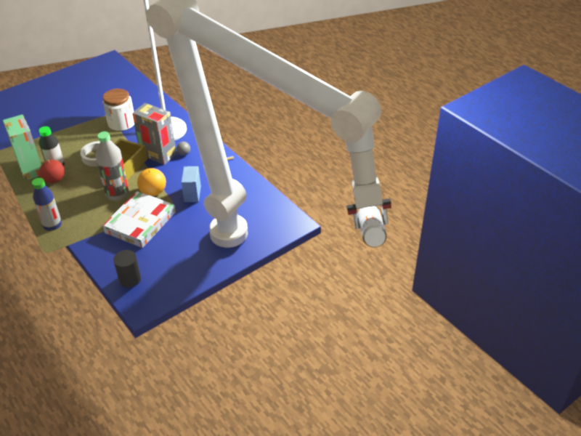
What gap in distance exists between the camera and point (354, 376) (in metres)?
2.611

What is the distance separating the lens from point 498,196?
2.251m

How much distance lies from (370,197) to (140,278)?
0.651 metres

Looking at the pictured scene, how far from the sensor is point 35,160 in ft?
6.875

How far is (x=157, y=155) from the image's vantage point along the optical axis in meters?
2.154

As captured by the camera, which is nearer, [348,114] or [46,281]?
[348,114]

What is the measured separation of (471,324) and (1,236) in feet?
6.723

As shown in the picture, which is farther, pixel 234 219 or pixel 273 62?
pixel 234 219

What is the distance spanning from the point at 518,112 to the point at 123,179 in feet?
4.060

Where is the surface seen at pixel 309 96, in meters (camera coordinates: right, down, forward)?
(0.039, -0.255, 1.498)

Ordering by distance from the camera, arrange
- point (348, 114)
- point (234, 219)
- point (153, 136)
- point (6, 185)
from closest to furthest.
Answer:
point (348, 114) < point (234, 219) < point (153, 136) < point (6, 185)

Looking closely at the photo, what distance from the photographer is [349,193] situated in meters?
3.343

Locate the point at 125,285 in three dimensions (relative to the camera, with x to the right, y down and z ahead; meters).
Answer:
(-0.418, 0.172, 1.806)

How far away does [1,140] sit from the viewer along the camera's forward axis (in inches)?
89.18

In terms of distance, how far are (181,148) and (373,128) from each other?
1.738 metres

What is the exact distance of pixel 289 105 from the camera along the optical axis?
3.870 m

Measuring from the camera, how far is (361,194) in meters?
1.548

